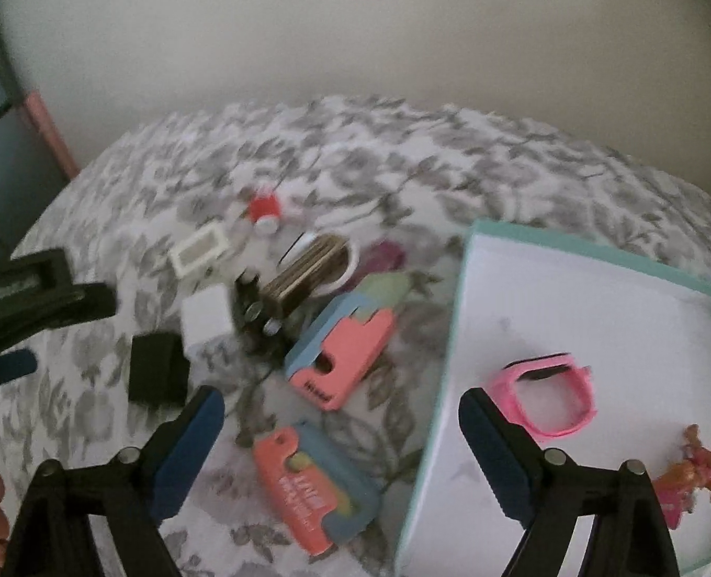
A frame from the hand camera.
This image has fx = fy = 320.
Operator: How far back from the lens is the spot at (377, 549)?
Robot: Somewhere near 13.1 centimetres.
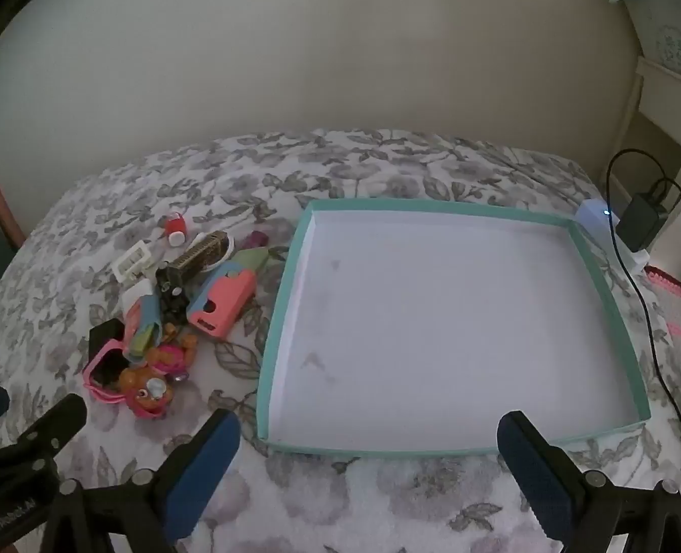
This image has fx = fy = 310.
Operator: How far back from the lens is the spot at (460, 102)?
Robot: Somewhere near 46.8 centimetres.
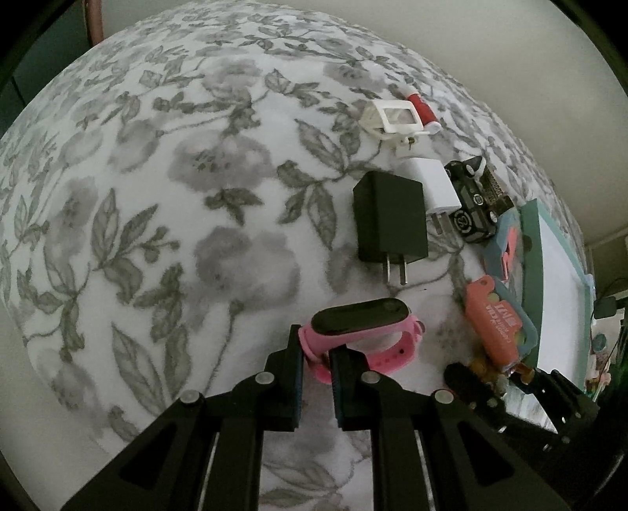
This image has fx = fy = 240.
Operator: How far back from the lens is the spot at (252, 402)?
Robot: Somewhere near 6.6 centimetres.
